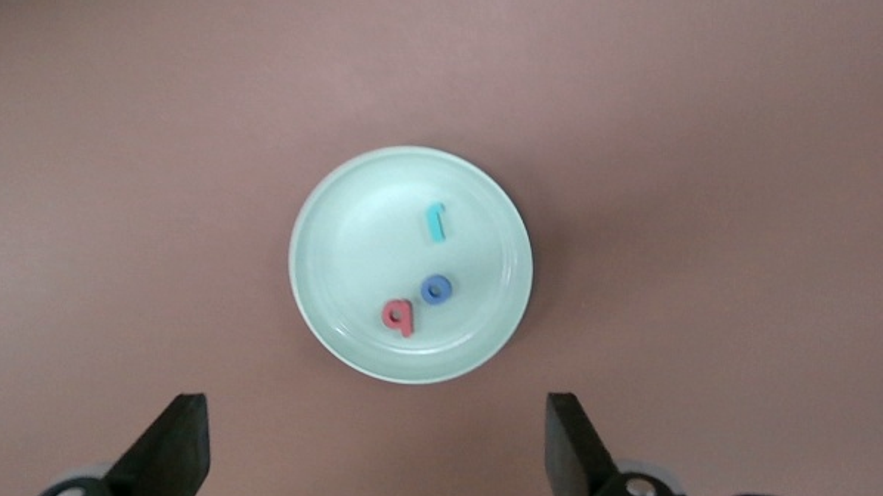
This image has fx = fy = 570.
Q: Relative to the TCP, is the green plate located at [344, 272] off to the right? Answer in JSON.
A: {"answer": false}
